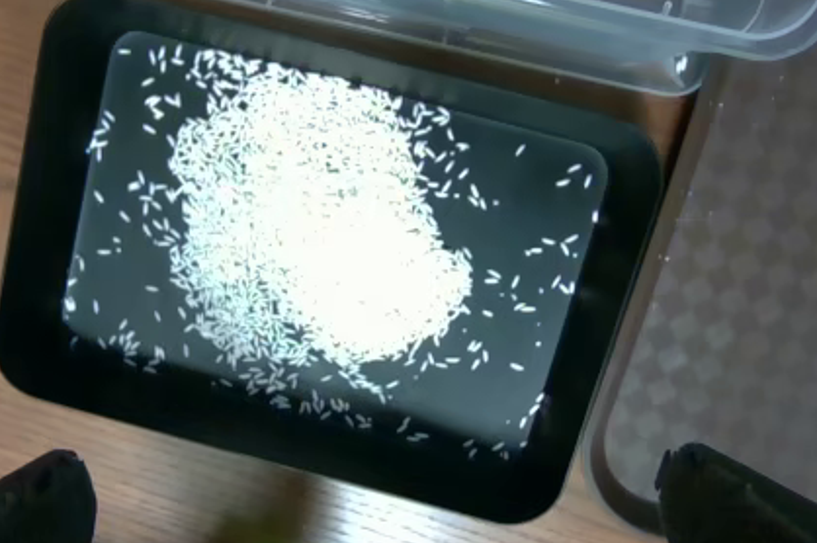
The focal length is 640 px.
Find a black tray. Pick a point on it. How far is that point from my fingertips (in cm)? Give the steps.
Where the fingertips would meet: pixel (363, 481), depth ≈ 9.5 cm
Black tray: pixel (497, 487), depth ≈ 31.3 cm
Ahead = object depth − fingertip depth = 31.3 − 9.5 = 21.8 cm
Right of the fingertips ≈ 6.4 cm
Down from the fingertips ≈ 8.0 cm
Straight-line distance = √(ahead² + right² + down²) = √(21.8² + 6.4² + 8.0²) = 24.1 cm
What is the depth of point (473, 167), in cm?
30.3
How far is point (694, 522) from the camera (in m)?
0.087
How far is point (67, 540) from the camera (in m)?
0.089
